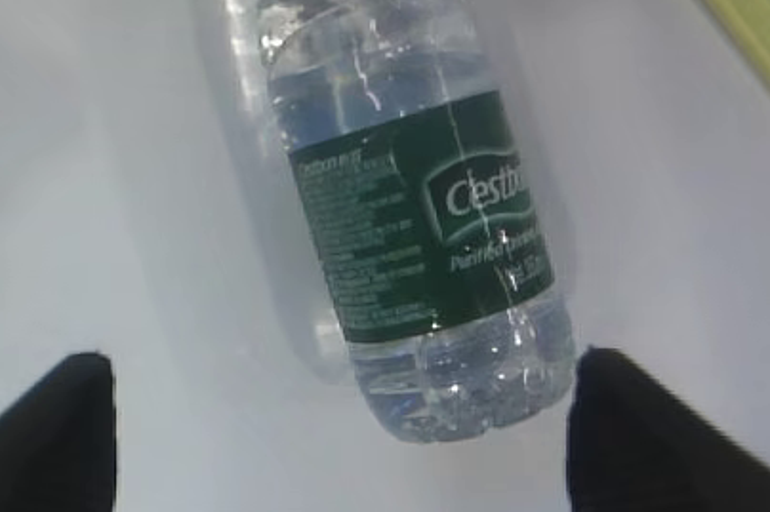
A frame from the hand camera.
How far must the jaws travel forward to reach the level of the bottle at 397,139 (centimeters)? 11.5 cm along the approach axis.
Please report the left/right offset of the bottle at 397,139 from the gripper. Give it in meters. Just about 0.015 m to the right.
